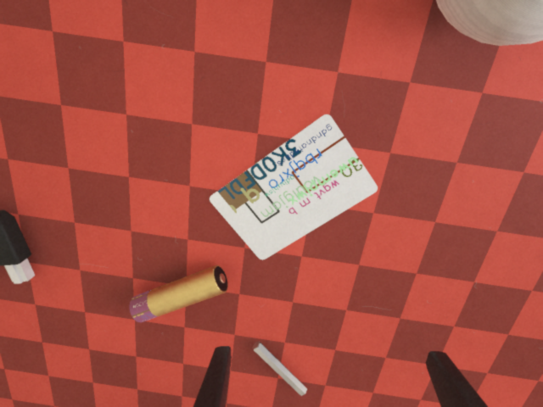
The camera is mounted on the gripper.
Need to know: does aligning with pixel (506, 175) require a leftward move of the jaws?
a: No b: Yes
a
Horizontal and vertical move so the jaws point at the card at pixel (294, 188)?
left: 0.2in, up: 0.4in
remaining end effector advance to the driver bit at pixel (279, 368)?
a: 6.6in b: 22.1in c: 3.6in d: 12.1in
c
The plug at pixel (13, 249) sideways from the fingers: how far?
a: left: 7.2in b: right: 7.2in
a
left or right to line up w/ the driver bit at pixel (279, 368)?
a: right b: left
b
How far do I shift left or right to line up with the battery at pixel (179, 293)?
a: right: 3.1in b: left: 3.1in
b
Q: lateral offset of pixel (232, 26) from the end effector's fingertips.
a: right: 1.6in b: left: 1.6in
b
